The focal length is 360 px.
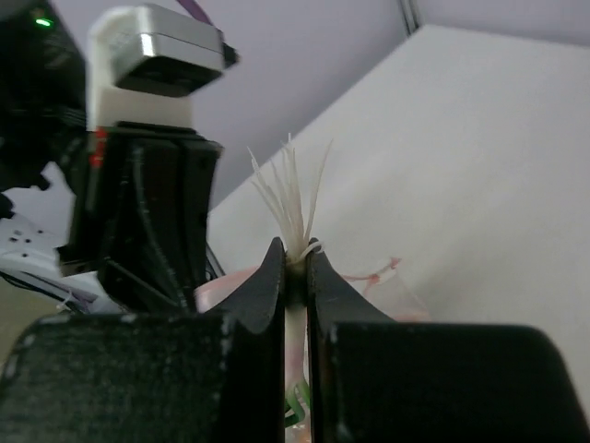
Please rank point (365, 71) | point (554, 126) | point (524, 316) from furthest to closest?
point (365, 71) → point (554, 126) → point (524, 316)

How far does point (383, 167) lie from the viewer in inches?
25.29

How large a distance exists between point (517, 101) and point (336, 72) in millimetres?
409

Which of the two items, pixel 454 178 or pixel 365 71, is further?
pixel 365 71

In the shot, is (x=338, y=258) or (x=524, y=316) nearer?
(x=524, y=316)

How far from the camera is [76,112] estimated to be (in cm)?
23.2

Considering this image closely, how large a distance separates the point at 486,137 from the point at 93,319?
63.9cm

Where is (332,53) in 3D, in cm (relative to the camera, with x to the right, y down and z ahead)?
(7.6, -38.8, 82.1)

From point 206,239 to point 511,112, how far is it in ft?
1.866

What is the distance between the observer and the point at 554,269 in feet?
1.371

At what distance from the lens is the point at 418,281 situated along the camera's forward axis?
0.490m

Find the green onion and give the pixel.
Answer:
(293,208)

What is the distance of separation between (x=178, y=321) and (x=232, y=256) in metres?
0.675

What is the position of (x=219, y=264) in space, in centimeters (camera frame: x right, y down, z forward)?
(-15.4, 7.9, 70.2)

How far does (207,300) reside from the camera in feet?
0.692

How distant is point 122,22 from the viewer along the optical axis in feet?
0.540

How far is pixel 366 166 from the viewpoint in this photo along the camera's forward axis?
0.662 metres

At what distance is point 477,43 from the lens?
0.717 m
